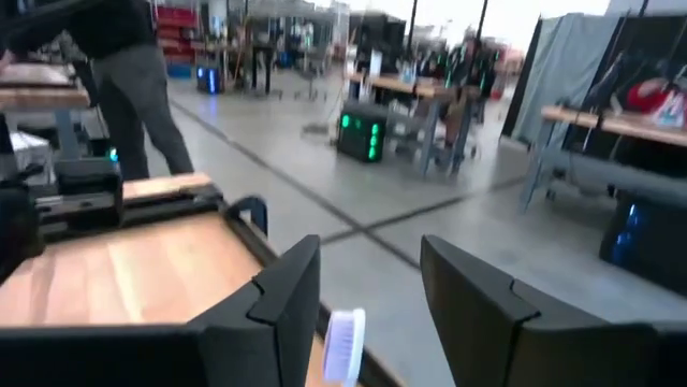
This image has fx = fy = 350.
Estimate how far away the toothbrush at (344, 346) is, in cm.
15.3
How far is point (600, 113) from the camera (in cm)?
236.4
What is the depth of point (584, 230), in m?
2.61
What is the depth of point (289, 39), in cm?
617.3
